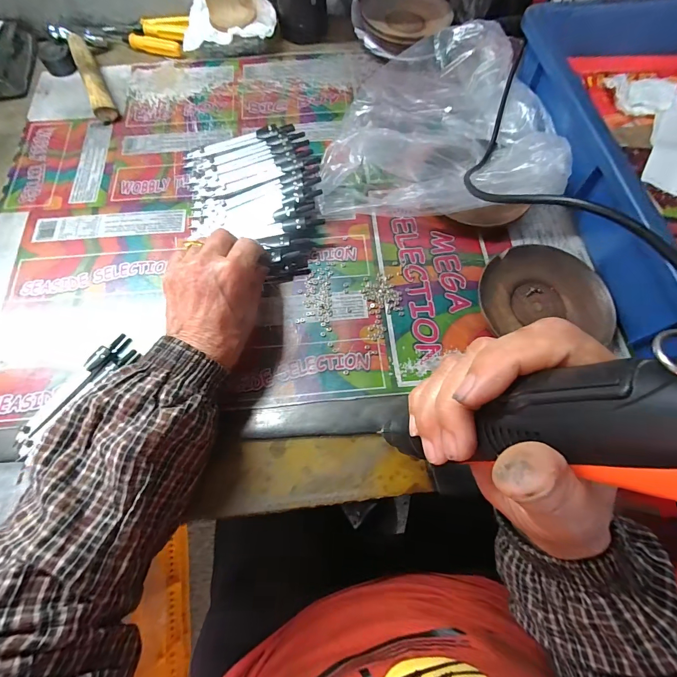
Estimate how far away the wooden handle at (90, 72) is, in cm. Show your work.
Edges: (71, 32), (110, 123)
Physical size ~ 12.3 cm
Apparent size = sqrt((110 - 71)**2 + (123 - 32)**2) = 99 px
Focal length ~ 340 px
Depth = focal length * physical size / apparent size = 340 * 12.3 / 99 = 42.2 cm
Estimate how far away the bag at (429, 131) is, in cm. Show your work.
Edges: (322, 158), (571, 158)
Physical size ~ 27.0 cm
Apparent size = 571 - 322 = 249 px
Depth = focal length * physical size / apparent size = 340 * 27.0 / 249 = 36.9 cm
